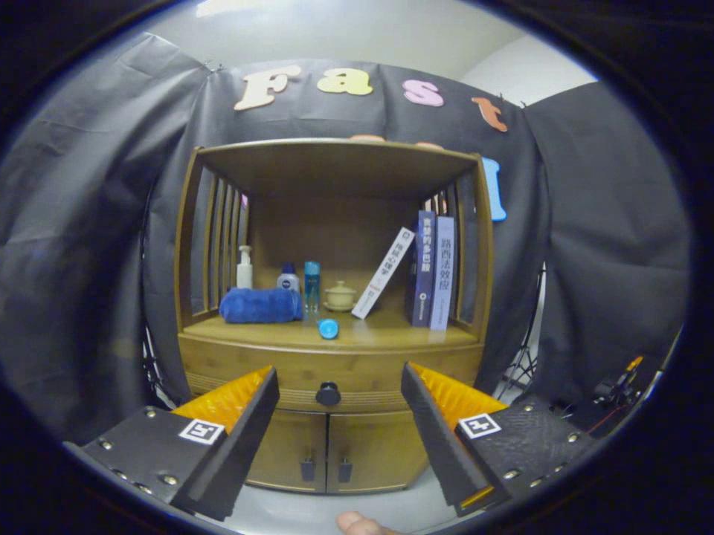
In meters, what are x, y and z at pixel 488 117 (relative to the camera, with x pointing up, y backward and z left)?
(0.908, -0.894, -0.705)

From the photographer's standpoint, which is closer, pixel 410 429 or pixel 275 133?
pixel 410 429

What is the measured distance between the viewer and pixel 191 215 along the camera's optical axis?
36.4cm

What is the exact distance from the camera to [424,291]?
1.588ft

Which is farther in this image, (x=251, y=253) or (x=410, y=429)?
(x=251, y=253)

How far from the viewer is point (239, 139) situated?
725mm

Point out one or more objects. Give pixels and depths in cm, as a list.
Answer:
- lidded pot [339,296]: 60.6 cm
- dark round knob [328,393]: 32.1 cm
- small bottle [288,277]: 63.7 cm
- white pump bottle [244,267]: 59.1 cm
- rolled blue towel [261,305]: 44.5 cm
- countertop [379,331]: 45.0 cm

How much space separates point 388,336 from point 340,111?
92.8 centimetres

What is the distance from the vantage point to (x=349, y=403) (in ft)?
1.13

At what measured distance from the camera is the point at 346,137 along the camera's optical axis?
0.77 meters

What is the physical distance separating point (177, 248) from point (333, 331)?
12.50 inches

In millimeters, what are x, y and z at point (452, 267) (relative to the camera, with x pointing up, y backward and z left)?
(1, -454, -188)

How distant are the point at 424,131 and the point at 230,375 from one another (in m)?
1.09

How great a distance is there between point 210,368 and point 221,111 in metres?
1.11

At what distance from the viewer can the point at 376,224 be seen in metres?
0.72

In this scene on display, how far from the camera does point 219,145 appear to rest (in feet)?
2.34

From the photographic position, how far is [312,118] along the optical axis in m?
0.75
